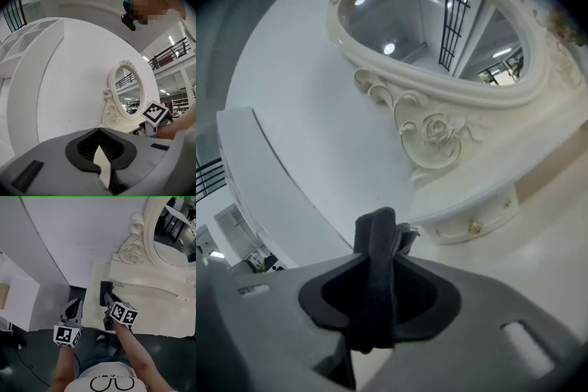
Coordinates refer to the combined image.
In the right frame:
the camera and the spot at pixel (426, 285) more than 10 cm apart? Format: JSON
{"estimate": false}
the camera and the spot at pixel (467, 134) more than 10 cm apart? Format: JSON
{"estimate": true}
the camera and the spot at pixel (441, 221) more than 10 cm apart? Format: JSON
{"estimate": true}
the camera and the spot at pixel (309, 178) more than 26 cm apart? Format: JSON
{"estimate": true}
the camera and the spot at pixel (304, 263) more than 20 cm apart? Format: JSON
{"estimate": true}
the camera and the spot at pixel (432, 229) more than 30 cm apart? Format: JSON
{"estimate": false}
